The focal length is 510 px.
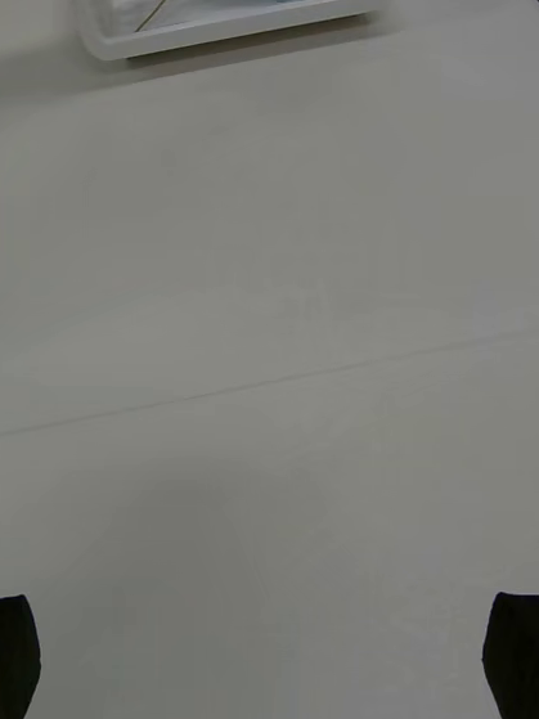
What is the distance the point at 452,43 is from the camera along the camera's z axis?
0.582 meters

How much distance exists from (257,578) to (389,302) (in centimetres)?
23.4

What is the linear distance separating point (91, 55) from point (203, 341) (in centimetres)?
46.7

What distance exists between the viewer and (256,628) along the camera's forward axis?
1.019 ft

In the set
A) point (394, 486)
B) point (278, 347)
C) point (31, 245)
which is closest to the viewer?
point (394, 486)

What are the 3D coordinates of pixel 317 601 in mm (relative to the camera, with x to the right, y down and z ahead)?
(30, 151, 316)

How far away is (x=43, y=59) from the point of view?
0.639 meters

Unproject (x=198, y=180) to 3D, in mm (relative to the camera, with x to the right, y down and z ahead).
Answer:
(-71, -180, 505)

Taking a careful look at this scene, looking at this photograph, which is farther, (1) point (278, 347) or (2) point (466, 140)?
(2) point (466, 140)

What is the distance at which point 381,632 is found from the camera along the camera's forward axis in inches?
12.02

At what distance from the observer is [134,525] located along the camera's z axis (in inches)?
13.62

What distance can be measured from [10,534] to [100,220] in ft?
0.976

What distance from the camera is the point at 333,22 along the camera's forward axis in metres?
0.622

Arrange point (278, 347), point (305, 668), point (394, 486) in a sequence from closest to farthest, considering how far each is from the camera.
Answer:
point (305, 668) < point (394, 486) < point (278, 347)

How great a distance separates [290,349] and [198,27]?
1.368ft

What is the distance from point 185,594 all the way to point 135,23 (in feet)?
2.218

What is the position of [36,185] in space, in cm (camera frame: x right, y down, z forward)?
(-24.6, -18.4, 52.2)

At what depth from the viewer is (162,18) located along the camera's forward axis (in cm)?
63.8

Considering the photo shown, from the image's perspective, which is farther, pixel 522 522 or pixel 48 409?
pixel 48 409

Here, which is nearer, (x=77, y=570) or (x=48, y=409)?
(x=77, y=570)

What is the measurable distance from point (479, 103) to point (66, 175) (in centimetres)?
43.8

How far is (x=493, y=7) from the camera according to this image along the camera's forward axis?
23.95 inches

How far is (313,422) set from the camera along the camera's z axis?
1.223 ft
